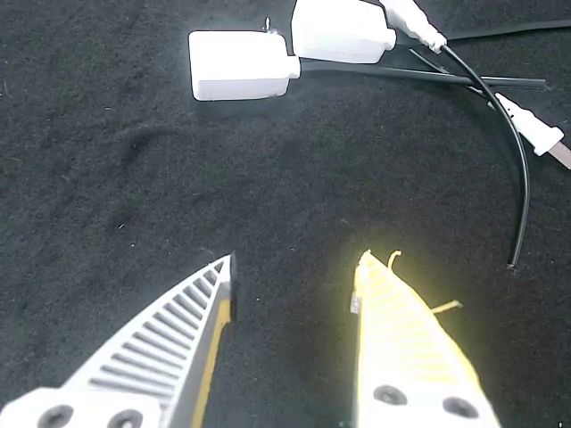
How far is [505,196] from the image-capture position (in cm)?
20.6

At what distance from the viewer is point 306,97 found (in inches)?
8.52

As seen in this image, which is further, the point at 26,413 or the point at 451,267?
the point at 451,267

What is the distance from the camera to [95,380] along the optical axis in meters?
0.08

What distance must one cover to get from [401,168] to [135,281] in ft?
0.46

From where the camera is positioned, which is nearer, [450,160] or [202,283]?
[202,283]

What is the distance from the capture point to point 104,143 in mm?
200

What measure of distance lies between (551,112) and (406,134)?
8.6 centimetres

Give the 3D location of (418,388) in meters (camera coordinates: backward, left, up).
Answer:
(-0.077, -0.027, -0.034)

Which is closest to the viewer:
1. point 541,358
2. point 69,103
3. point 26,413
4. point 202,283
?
point 26,413

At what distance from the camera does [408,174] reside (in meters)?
0.21

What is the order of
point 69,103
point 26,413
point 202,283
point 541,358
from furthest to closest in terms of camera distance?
point 69,103 → point 541,358 → point 202,283 → point 26,413

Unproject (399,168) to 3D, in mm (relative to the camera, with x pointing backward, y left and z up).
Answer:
(-207, -63, 20)

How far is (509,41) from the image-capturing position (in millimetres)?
240

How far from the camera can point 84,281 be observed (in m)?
0.18

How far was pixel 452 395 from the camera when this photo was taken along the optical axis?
76mm

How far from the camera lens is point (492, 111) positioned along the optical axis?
0.727 ft

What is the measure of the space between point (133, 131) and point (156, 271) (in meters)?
0.07

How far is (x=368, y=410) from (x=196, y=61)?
16.9cm

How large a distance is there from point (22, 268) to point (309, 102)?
15.7 cm

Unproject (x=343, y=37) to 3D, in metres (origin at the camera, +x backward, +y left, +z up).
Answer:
(-0.207, -0.034, 0.086)

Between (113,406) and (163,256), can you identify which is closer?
(113,406)

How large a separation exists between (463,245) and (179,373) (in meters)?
0.16
